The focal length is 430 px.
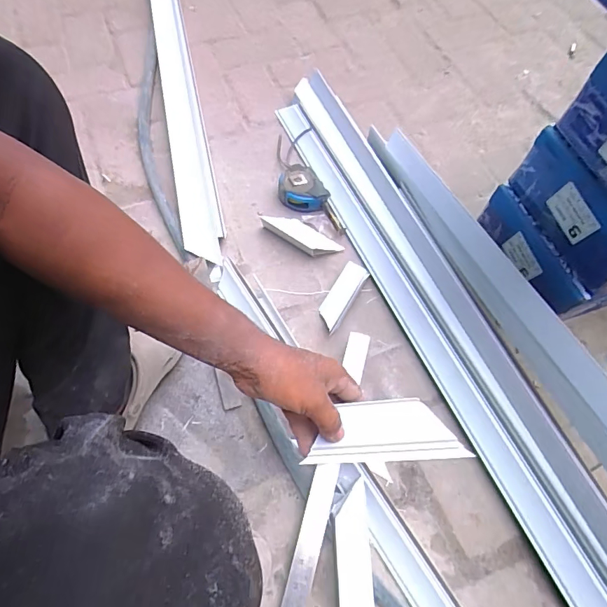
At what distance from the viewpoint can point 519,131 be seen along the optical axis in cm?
96.5

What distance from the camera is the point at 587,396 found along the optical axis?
2.235ft

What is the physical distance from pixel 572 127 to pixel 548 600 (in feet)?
2.058

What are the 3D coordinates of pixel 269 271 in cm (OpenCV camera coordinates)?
(-6.1, -5.9, 76.5)

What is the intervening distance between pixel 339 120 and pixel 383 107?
0.656 feet

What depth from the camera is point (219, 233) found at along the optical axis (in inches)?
30.12

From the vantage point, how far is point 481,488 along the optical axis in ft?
2.097

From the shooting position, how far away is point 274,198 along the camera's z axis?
2.698 ft

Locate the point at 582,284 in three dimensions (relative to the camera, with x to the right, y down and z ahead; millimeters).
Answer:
(402, -29, 637)

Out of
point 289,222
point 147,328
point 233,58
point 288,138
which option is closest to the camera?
point 147,328

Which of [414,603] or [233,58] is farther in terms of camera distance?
[233,58]

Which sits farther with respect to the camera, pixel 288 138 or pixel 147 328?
pixel 288 138

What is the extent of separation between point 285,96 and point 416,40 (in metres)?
0.398

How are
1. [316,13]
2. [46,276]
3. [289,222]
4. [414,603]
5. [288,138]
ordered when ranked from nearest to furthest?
1. [46,276]
2. [414,603]
3. [289,222]
4. [288,138]
5. [316,13]

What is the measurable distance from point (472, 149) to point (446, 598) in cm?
81.2

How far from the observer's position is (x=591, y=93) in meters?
0.539

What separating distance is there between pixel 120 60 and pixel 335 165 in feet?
1.959

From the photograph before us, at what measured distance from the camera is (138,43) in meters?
0.983

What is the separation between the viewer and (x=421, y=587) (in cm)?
57.5

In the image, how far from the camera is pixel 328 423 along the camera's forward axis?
1.384 feet

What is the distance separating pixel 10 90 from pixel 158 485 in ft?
1.251

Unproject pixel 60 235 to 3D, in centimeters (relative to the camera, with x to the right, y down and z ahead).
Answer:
(-17.7, -5.0, 30.6)

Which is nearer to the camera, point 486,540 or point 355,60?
point 486,540
